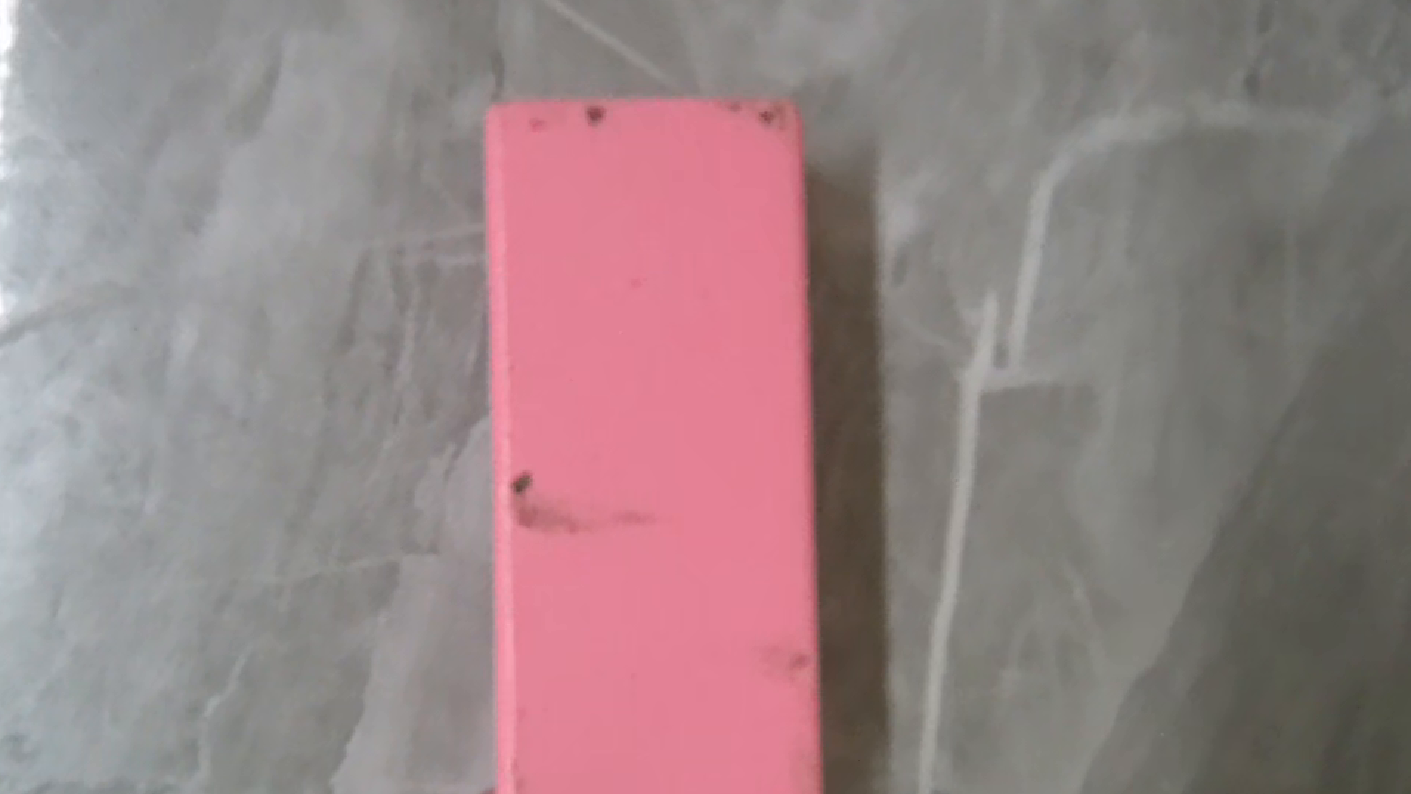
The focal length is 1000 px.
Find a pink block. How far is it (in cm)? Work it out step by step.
Location: (652, 370)
Edge pixels: (497, 467), (810, 462)
Span in the image = √((810 − 497)² + (467 − 462)²) = 313 px
True span ≈ 2.7 cm
Distance from the camera = focal length × true span ÷ span in the image = 1000 × 2.7 ÷ 313 = 8.6 cm
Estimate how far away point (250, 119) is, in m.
0.102
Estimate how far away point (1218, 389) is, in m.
0.106
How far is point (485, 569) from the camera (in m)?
0.101
